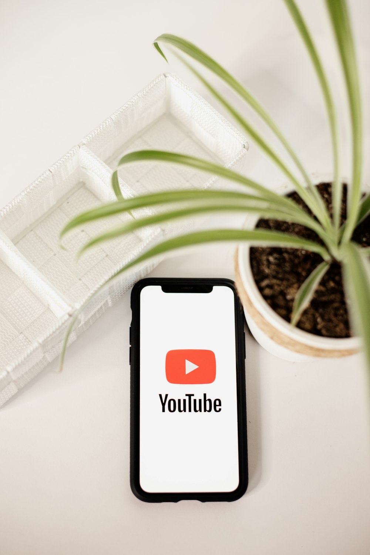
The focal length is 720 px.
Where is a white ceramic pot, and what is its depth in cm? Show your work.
Pixel: (273, 322)
Edges: (246, 219), (305, 359)
Apparent span = √((305 - 246)² + (359 - 219)²) = 152 px
Actual span ≈ 8.3 cm
Distance = focal length × actual span / apparent span = 720 × 8.3 / 152 = 39.3 cm
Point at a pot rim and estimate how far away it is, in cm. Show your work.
Pixel: (264, 305)
Edges: (276, 188), (303, 343)
Apparent span = √((303 - 276)² + (343 - 188)²) = 157 px
Actual span ≈ 8.5 cm
Distance = focal length × actual span / apparent span = 720 × 8.5 / 157 = 39.0 cm
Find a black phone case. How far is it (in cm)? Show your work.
Pixel: (136, 396)
Edges: (181, 279), (189, 499)
Apparent span = √((189 - 181)² + (499 - 279)²) = 220 px
Actual span ≈ 15.5 cm
Distance = focal length × actual span / apparent span = 720 × 15.5 / 220 = 50.7 cm
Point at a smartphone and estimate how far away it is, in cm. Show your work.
Pixel: (188, 391)
Edges: (184, 279), (189, 498)
Apparent span = √((189 - 184)² + (498 - 279)²) = 219 px
Actual span ≈ 15.5 cm
Distance = focal length × actual span / apparent span = 720 × 15.5 / 219 = 51.0 cm
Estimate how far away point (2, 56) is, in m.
0.562
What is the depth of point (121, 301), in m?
0.527
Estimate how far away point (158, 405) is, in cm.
50.8
